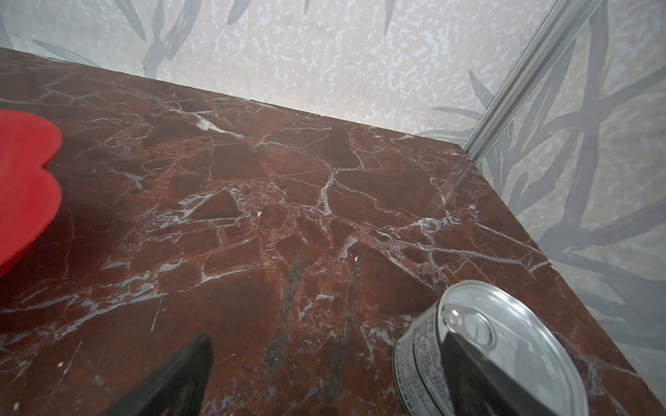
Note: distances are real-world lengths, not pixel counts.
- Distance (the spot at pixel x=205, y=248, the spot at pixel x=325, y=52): 34.0 cm
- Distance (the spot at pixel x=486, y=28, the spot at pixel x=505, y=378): 47.1 cm
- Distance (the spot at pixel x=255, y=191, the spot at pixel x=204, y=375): 18.2 cm
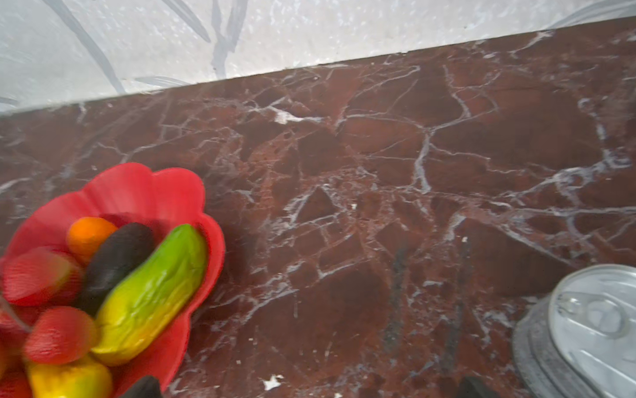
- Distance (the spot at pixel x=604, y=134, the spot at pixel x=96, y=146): 62.5 cm
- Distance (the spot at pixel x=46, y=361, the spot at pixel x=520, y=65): 52.7 cm
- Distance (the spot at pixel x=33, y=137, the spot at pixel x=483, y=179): 68.0 cm
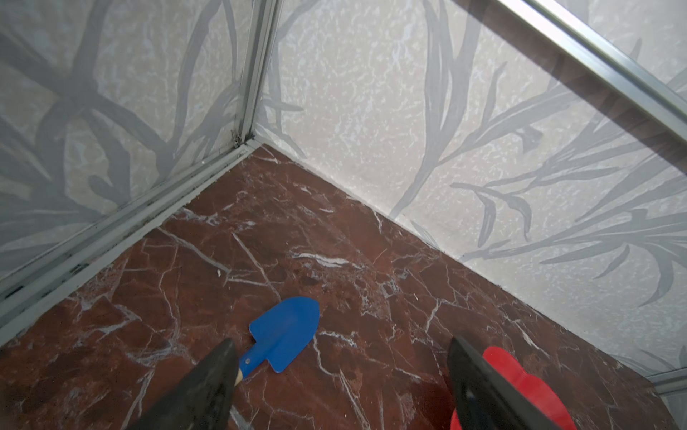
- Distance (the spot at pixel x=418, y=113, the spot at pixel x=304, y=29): 24.9 cm
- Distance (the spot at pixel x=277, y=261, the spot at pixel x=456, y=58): 41.8 cm
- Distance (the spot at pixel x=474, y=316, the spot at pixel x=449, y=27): 48.0 cm
